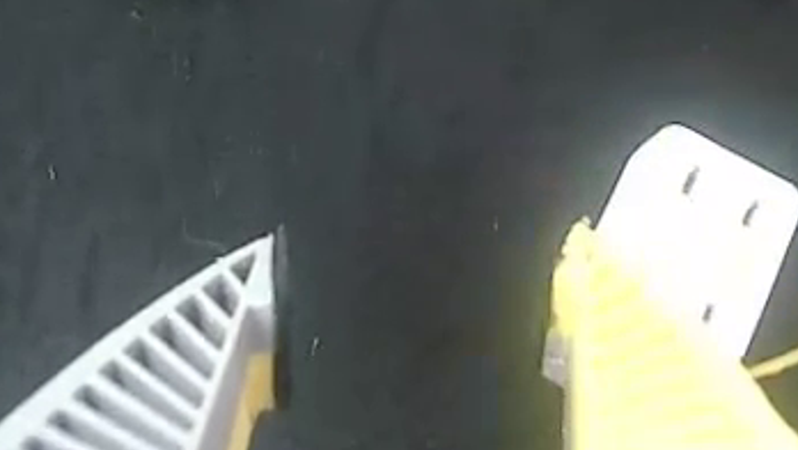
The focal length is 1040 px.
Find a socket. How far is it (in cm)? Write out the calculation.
Location: (700, 226)
Opposite edges: (613, 190), (775, 276)
Apparent size = √((775 − 613)² + (276 − 190)²) = 183 px
Real size ≈ 3.1 cm
Distance = focal length × real size ÷ apparent size = 1040 × 3.1 ÷ 183 = 17.6 cm
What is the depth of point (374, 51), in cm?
21.2
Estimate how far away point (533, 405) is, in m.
0.187
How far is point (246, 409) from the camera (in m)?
0.111
